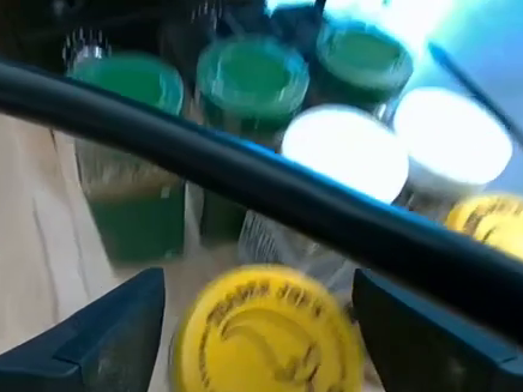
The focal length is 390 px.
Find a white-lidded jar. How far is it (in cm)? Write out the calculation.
Position in the image: (455, 138)
Edges: (395, 131), (493, 180)
Size in pixels = sqrt((493 - 395)**2 + (180 - 131)**2) = 110 px
True size ~ 3.8 cm
Distance from the camera = focal length * true size / size in pixels = 390 * 3.8 / 110 = 13.5 cm
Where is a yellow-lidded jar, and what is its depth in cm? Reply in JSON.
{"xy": [506, 221], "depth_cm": 12.1}
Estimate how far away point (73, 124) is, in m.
0.048
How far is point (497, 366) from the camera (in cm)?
5.7
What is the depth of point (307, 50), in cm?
17.0
